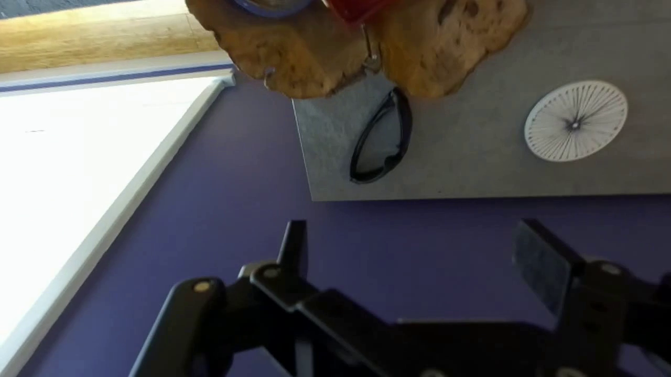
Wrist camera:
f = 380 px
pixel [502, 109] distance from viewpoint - 17.1 in
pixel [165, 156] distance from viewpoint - 30.6 in
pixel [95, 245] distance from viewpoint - 22.7 in
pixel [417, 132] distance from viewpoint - 18.3 in
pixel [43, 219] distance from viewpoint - 27.9 in
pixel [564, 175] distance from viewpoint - 19.2 in
